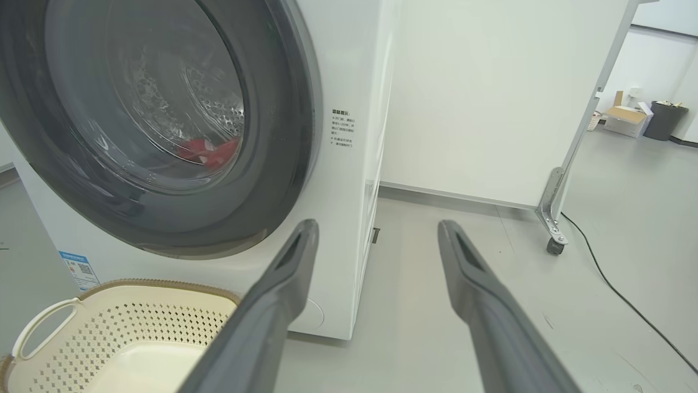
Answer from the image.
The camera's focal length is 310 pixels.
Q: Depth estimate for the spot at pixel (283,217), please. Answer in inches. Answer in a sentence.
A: The distance between the lens and the spot at pixel (283,217) is 14.9 in.
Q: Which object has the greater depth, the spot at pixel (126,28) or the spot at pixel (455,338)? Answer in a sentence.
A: Between the spot at pixel (126,28) and the spot at pixel (455,338), the one lying at greater depth is the spot at pixel (455,338).
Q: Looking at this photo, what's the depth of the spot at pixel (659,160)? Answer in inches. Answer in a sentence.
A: The camera depth at the spot at pixel (659,160) is 68.7 in.
